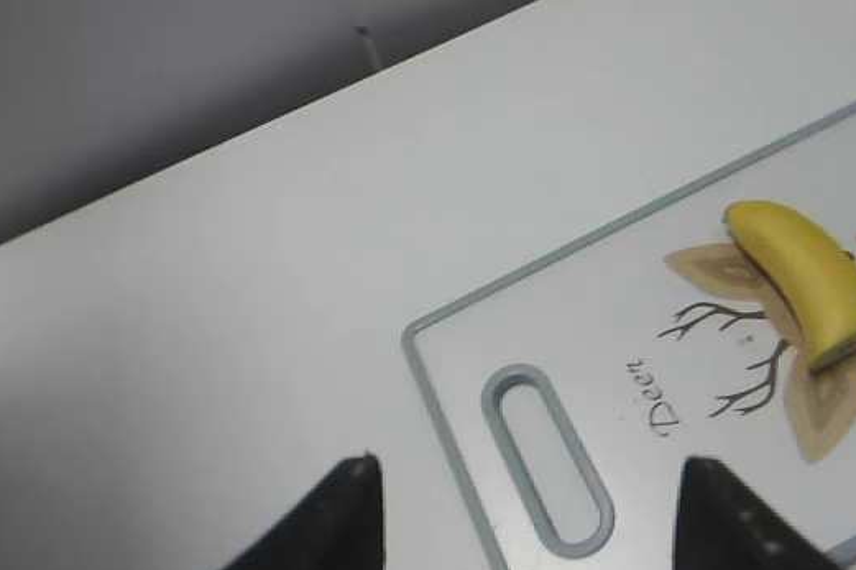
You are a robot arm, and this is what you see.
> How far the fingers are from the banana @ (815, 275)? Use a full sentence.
The banana @ (815, 275) is located 12.9in from the end effector's fingertips.
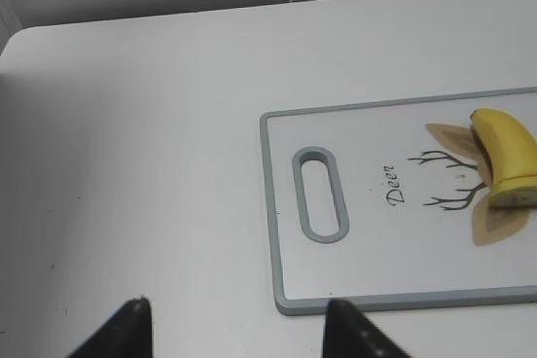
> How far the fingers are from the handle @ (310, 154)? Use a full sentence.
The handle @ (310, 154) is located 13.7in from the end effector's fingertips.
